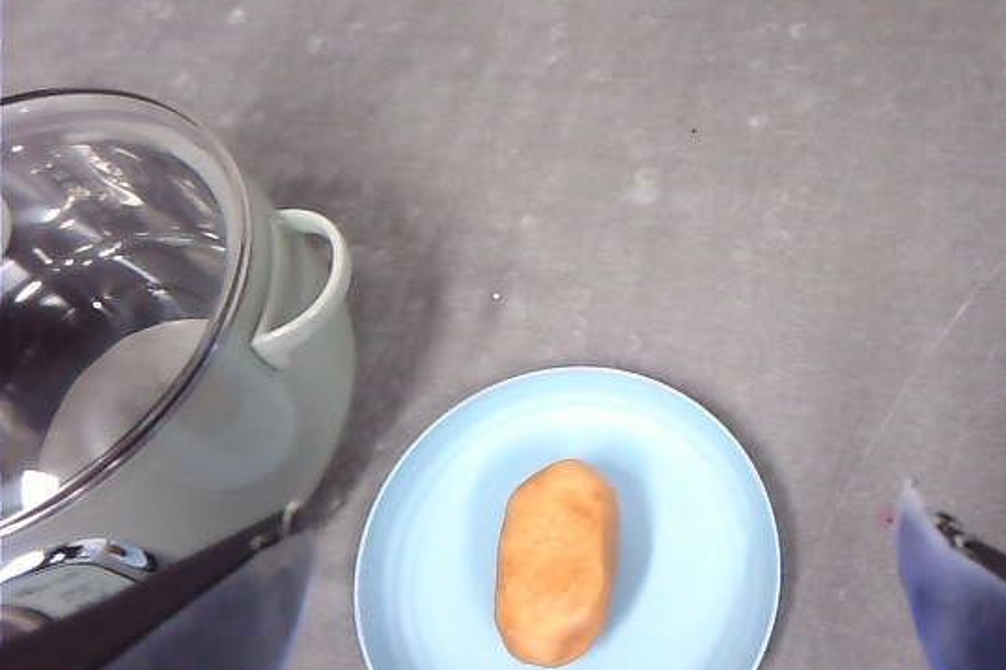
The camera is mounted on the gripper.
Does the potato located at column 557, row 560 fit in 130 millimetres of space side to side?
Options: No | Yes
Yes
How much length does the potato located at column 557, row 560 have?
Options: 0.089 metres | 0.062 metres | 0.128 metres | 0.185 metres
0.089 metres
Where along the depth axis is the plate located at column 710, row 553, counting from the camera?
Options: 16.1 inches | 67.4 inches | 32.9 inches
16.1 inches
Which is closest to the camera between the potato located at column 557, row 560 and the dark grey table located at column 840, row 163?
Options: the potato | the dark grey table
the potato
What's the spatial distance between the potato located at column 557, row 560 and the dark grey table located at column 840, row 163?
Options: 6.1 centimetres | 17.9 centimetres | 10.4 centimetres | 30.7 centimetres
30.7 centimetres
